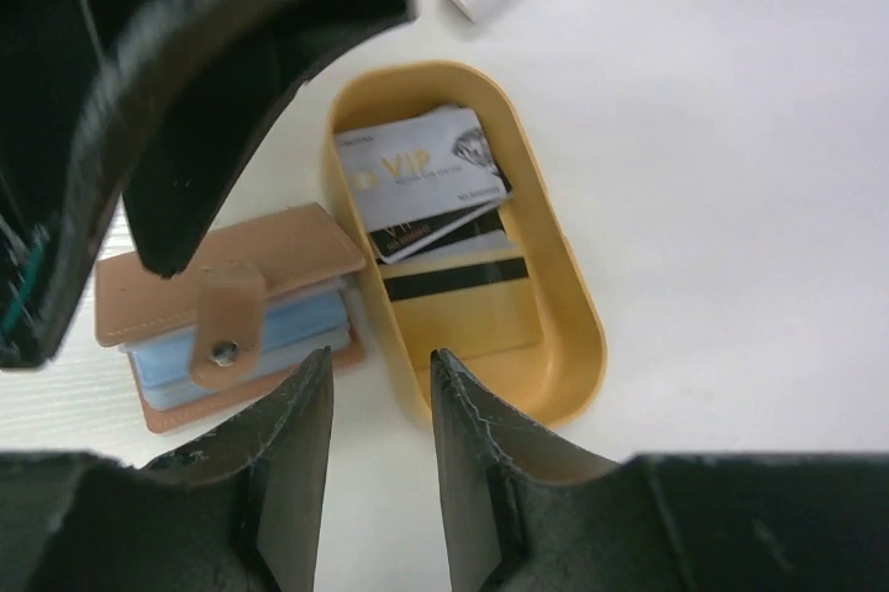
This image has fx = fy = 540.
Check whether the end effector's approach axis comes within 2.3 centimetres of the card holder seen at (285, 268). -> No
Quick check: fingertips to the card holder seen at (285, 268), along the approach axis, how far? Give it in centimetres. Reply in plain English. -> It's 6.5 centimetres.
